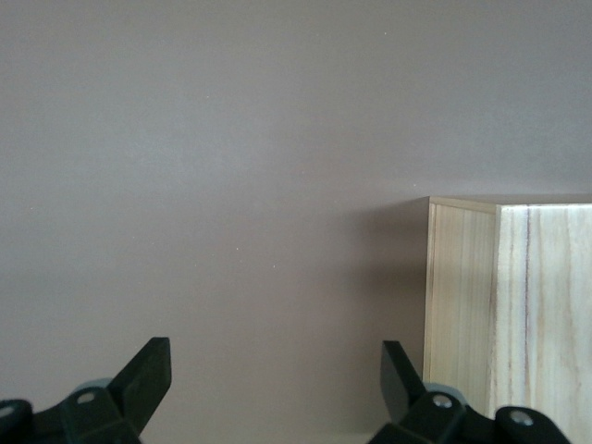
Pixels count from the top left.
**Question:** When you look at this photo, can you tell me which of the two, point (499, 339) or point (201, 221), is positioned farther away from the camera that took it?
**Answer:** Of point (499, 339) and point (201, 221), the camera is farther from point (201, 221).

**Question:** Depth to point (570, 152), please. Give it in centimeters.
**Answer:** The depth of point (570, 152) is 55.7 cm.

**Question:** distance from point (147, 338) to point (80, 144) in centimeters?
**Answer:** The estimated distance from point (80, 144) to point (147, 338) is 33.5 cm.

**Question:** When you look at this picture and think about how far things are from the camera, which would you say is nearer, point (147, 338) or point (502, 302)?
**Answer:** When point (147, 338) and point (502, 302) are compared by distance to the camera, the closer is point (502, 302).

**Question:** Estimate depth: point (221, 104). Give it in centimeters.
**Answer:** The depth of point (221, 104) is 55.6 cm.

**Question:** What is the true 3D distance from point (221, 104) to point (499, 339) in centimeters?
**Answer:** Measured in 3D, the distance from point (221, 104) to point (499, 339) is 48.9 cm.

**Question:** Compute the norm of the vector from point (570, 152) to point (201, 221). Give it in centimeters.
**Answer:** Between point (570, 152) and point (201, 221), the distance is 59.4 cm.

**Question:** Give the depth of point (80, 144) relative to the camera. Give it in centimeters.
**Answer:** Point (80, 144) has a depth from the camera of 56.7 cm.

